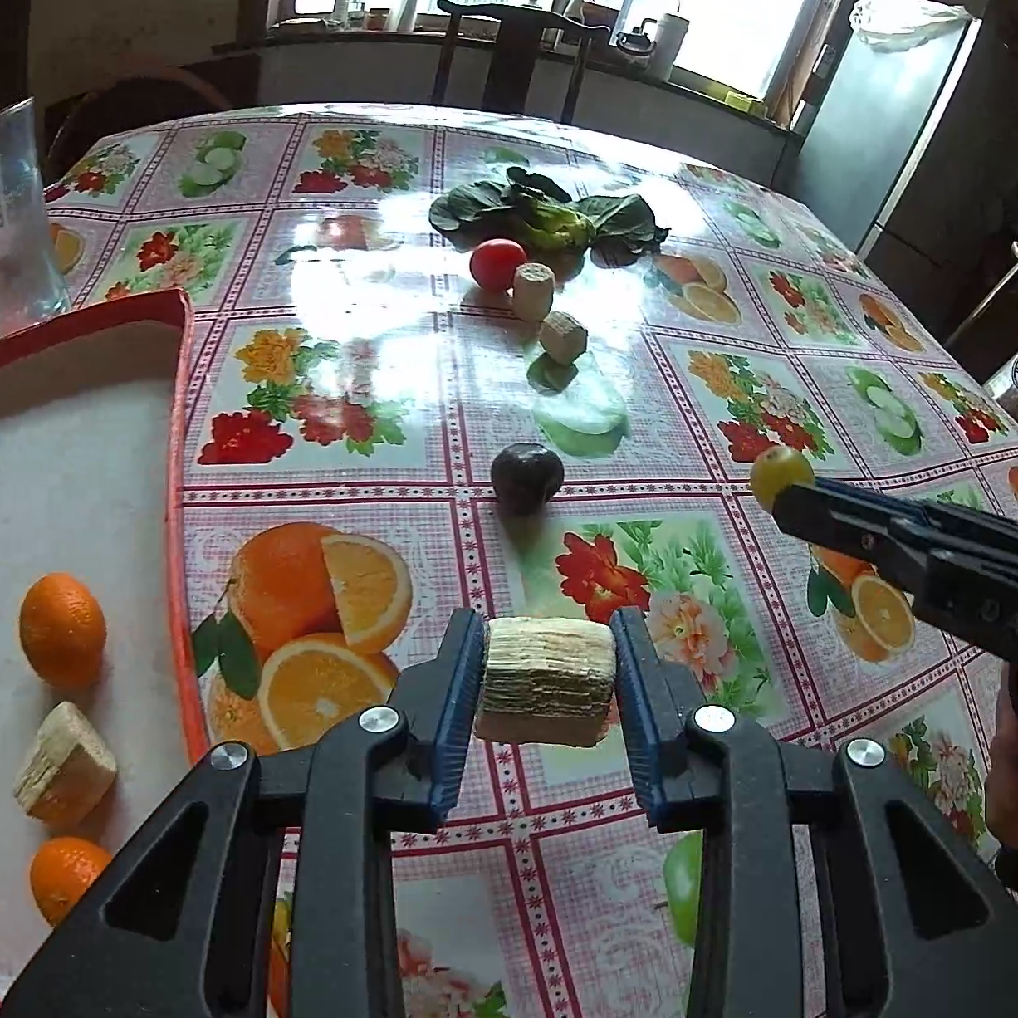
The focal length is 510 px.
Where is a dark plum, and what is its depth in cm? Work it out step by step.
Pixel: (526, 479)
Opposite edges: (527, 442), (527, 518)
Span in the image = 518 - 442 = 76 px
Physical span ≈ 2.9 cm
Depth = focal length * physical span / span in the image = 510 * 2.9 / 76 = 19.5 cm
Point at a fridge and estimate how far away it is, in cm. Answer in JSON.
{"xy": [894, 129], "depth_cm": 93.3}
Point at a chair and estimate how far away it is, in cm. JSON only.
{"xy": [516, 54], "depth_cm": 99.5}
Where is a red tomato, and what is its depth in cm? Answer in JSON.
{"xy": [497, 263], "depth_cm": 26.6}
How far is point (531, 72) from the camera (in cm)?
103.9
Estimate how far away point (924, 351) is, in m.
0.399
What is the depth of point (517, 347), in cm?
26.1
